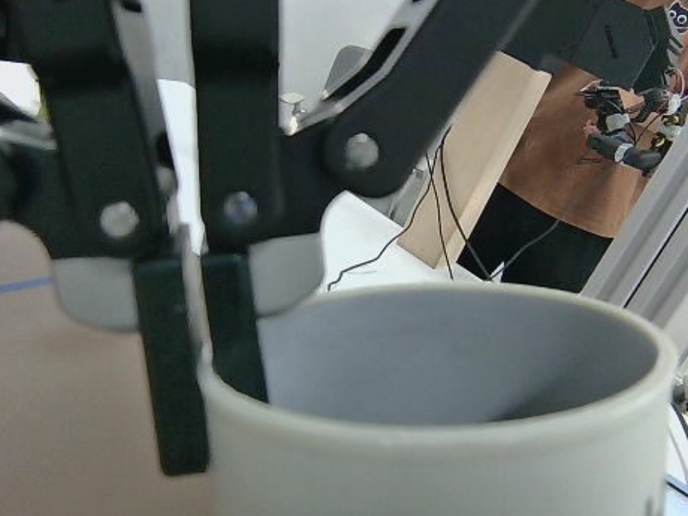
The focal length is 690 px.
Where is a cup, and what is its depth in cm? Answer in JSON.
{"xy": [455, 435], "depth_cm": 9.4}
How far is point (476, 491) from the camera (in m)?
0.10
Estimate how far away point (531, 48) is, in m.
1.14
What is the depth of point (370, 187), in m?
0.12
